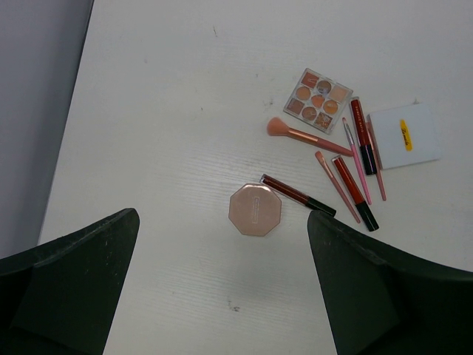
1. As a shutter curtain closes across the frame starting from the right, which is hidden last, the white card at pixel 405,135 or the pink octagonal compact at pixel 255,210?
The pink octagonal compact.
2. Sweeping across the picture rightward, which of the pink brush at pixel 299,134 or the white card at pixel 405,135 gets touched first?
The pink brush.
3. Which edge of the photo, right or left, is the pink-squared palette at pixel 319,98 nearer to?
Right.
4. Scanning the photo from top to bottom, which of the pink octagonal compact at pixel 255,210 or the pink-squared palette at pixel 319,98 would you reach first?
The pink-squared palette.
